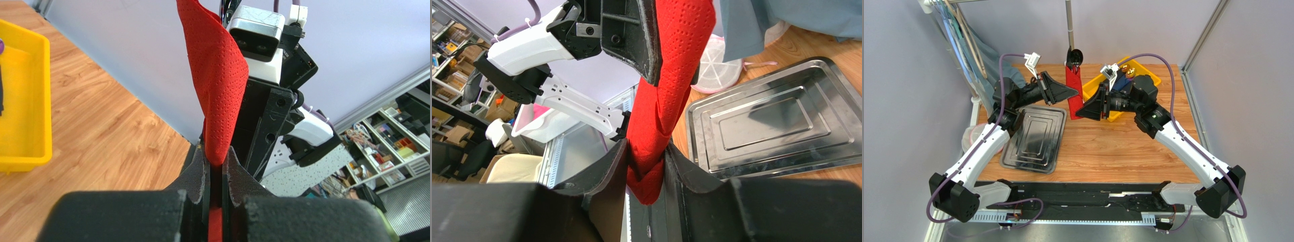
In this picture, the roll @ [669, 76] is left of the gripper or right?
right
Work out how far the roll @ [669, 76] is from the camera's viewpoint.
9.5 centimeters
